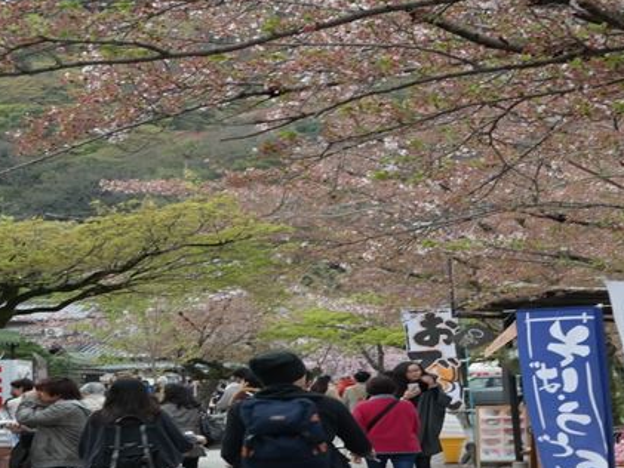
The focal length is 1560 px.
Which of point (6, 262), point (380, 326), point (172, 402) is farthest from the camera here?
point (380, 326)

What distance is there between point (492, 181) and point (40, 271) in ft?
60.4

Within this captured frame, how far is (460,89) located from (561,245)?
33.9 feet

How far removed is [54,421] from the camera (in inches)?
545

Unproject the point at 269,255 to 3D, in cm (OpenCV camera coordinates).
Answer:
(-79, 39, 2873)

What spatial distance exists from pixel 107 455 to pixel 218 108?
4355 millimetres

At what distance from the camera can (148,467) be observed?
38.5ft

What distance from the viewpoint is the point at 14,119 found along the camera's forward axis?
4065cm

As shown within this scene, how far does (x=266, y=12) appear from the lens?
8.53 metres

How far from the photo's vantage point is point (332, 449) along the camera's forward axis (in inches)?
331

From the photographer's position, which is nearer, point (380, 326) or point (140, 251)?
point (140, 251)

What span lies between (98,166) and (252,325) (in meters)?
8.42

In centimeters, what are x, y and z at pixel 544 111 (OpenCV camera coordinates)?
(126, -66, 846)

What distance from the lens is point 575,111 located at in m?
8.09

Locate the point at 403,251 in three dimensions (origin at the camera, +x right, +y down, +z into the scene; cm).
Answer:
(130, 24, 2216)

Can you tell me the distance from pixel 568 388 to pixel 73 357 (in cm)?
3929

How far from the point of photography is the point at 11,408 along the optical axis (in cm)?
2009

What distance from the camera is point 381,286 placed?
28712 millimetres

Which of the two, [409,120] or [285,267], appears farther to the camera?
[285,267]

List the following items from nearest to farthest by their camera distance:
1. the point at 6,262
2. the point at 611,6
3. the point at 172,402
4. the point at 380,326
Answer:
the point at 611,6 → the point at 172,402 → the point at 6,262 → the point at 380,326

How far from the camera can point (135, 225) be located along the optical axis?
87.0ft

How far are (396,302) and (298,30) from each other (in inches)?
884
